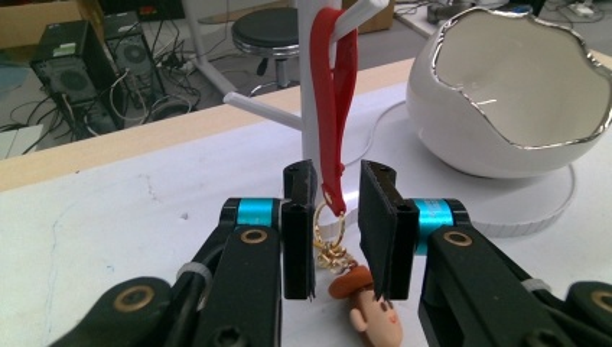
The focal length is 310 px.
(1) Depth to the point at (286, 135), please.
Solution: About 31.2 cm.
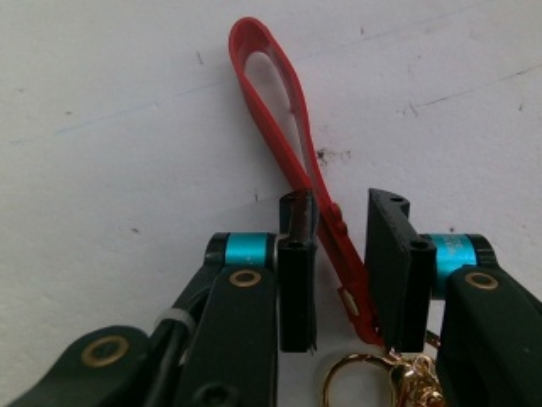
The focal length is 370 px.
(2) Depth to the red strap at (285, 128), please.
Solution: About 13.0 cm.
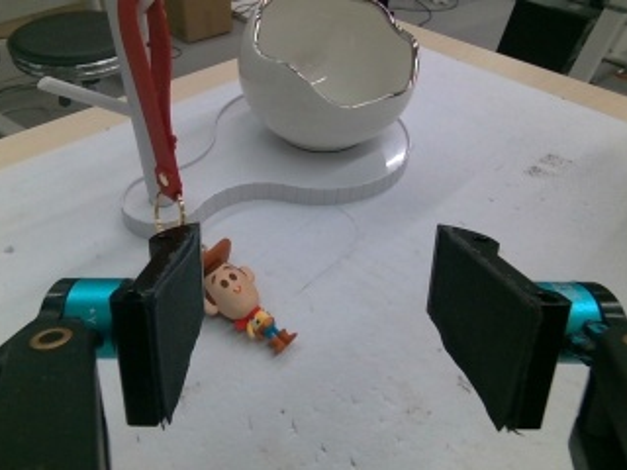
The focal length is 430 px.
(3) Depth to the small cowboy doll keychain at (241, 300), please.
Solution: About 22.6 cm.
